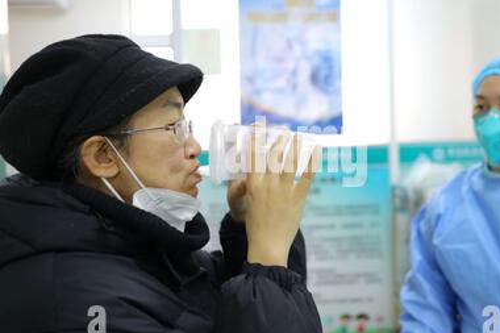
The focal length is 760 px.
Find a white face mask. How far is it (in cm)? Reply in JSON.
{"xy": [159, 200], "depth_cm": 101.5}
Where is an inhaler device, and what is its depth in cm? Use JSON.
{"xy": [238, 149], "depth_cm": 102.5}
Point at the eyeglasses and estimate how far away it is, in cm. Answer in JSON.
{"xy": [175, 128], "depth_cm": 101.1}
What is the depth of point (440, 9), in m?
1.792
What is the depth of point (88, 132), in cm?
94.9
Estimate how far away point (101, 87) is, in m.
0.933
